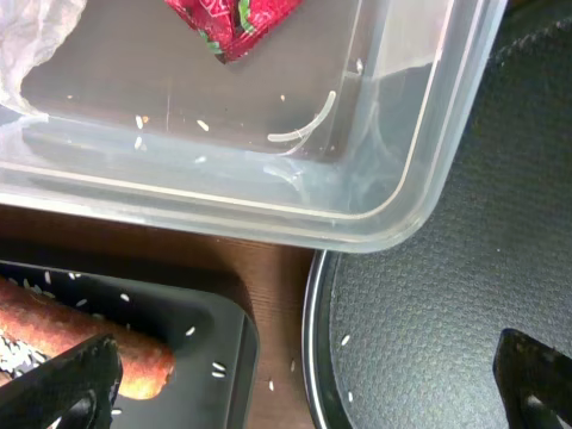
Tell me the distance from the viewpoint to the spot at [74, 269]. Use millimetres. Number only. 201
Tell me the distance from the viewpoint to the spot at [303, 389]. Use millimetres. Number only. 224
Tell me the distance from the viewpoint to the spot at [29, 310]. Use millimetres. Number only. 195
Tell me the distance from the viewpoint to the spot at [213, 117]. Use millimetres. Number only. 189
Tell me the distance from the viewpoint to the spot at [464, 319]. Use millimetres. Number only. 212
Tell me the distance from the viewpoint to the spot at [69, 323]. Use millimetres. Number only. 196
